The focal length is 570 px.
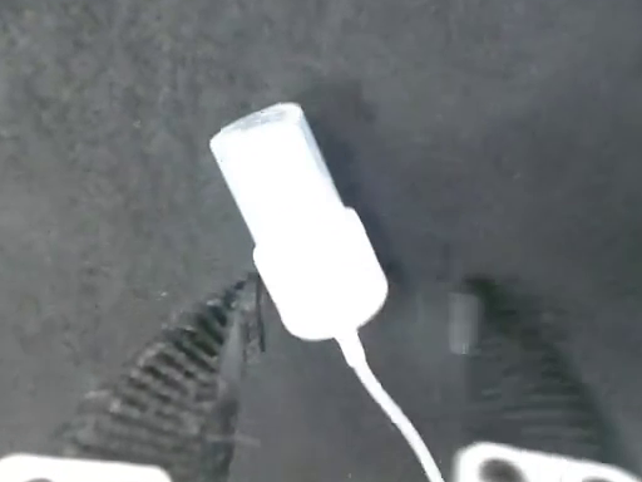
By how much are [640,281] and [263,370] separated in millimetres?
89

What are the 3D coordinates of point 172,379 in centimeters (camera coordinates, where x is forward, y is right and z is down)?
(9.7, -2.5, 2.3)

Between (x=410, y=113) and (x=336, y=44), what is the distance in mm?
20

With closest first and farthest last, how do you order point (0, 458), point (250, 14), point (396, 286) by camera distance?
point (250, 14), point (396, 286), point (0, 458)

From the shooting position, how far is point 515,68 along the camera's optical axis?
0.347 ft

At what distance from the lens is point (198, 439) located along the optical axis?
3.45 inches

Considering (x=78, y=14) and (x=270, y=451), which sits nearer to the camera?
(x=78, y=14)

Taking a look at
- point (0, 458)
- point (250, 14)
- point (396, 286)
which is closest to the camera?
point (250, 14)

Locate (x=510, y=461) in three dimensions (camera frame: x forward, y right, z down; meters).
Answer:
(0.080, 0.026, 0.030)

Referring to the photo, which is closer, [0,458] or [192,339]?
[192,339]

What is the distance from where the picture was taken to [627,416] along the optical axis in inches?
5.76

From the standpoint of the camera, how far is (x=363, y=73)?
106mm

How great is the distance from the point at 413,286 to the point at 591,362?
48 millimetres

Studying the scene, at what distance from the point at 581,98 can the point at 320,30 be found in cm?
5.1

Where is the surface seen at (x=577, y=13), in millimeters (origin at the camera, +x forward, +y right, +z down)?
(101, 46, -41)

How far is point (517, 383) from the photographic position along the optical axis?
94 mm

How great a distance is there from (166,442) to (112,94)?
2.57 inches

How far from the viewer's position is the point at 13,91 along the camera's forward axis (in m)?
0.109

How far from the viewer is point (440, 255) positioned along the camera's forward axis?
0.410 ft

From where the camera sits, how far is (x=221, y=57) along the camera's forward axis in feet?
0.345

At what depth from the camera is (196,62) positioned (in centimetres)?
10.6

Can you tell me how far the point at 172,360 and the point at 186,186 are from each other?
37mm

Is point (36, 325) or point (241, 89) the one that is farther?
point (36, 325)
